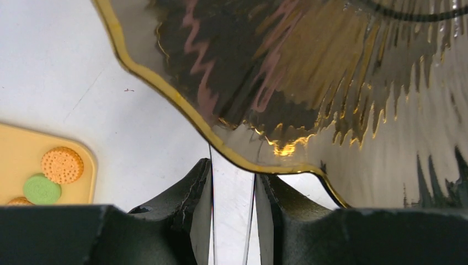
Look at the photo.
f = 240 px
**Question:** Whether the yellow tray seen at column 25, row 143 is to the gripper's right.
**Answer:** no

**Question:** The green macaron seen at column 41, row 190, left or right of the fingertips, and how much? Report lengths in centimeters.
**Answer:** Probably 25.4 centimeters to the left.

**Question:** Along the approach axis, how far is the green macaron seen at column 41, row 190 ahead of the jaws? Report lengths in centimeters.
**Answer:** About 5.9 centimeters.

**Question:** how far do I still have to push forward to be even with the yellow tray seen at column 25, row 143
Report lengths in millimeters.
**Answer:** That'd be 100 millimeters.

